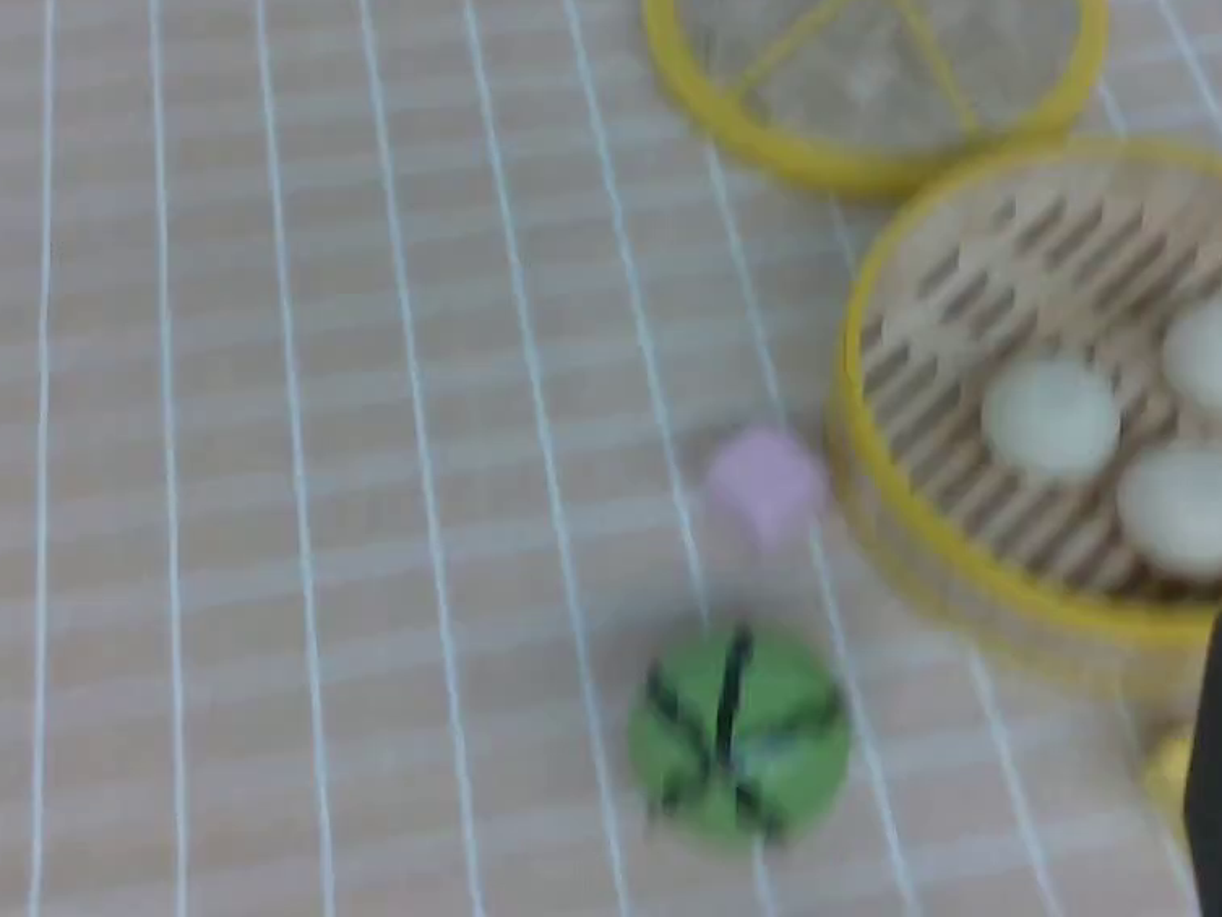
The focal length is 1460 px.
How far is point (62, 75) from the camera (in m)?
0.653
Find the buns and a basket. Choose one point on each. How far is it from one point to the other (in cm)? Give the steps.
Buns: at (1050, 414), depth ≈ 53.5 cm
Basket: at (849, 398), depth ≈ 52.6 cm
Gap in the image plane ≈ 7.4 cm
Depth gap = 53.5 − 52.6 = 0.9 cm
Distance = √(gap in the image plane² + depth gap²) = √(7.4² + 0.9²) = 7.5 cm
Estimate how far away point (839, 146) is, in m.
0.624
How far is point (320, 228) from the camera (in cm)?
62.1
